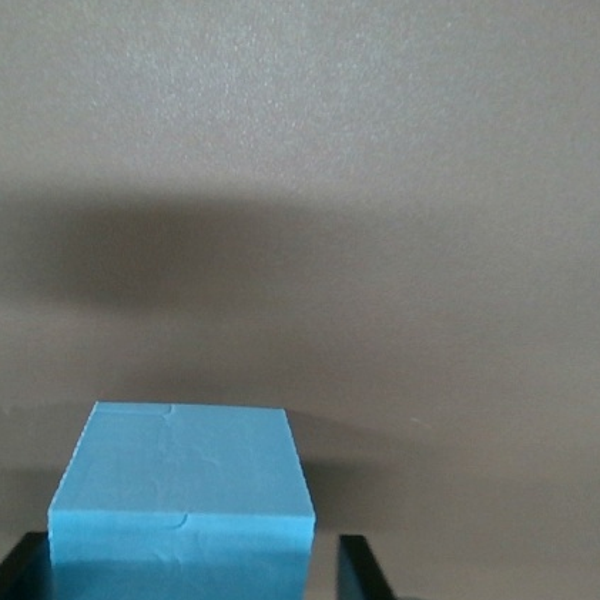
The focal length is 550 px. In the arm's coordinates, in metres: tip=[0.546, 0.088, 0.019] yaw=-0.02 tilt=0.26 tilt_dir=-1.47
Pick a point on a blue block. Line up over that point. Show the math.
Blue block: at (180, 565)
Spot straight below the gripper: (196, 551)
Gap right in the image ≈ -0.001 m
Gap up in the image ≈ 0.024 m, ignoring height (the point only appears below the landing spot because of the viewpoint)
Image right, in the arm's axes = (cos(yaw), sin(yaw)) = (cos(-0.02), sin(-0.02)) = (1.000, -0.020)
Image up, in the arm's axes = (-sin(yaw), cos(yaw)) = (0.020, 1.000)
Move = gap right × image right + gap up × image up = -0.001 × (1.000, -0.020) + 0.024 × (0.020, 1.000) = (-0.001, 0.024) m
New position = tip + move = (0.546, 0.088) + (-0.001, 0.024) = (0.545, 0.112) m
Length of the move = √((-0.001)² + 0.024²) = 0.024 m
Lined up before moving (within 0.02 m)? 0.024 ≥ 0.02, so no
